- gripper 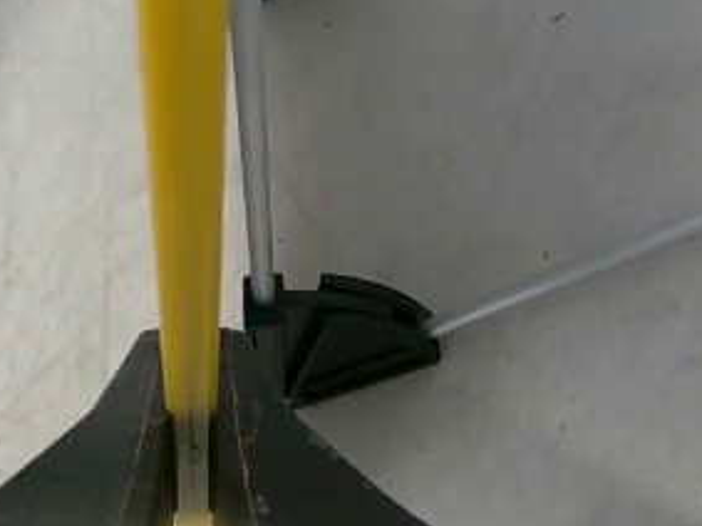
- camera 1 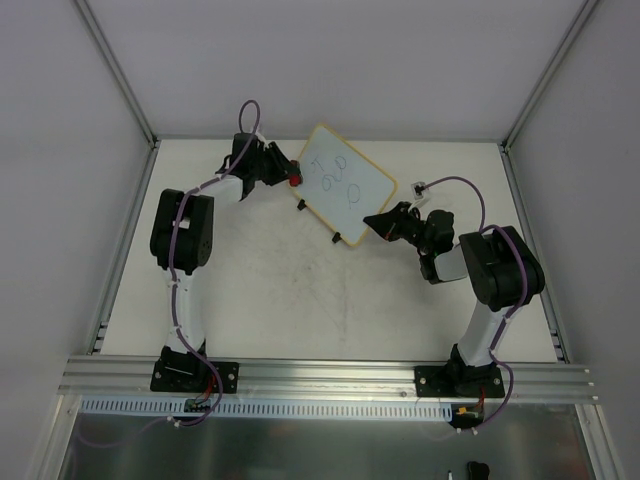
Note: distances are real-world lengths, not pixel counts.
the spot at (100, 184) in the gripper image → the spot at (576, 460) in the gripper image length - 8 inches
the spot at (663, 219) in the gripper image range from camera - 8 inches
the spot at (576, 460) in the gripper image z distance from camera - 8 inches
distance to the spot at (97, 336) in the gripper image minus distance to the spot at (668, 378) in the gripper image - 4 inches
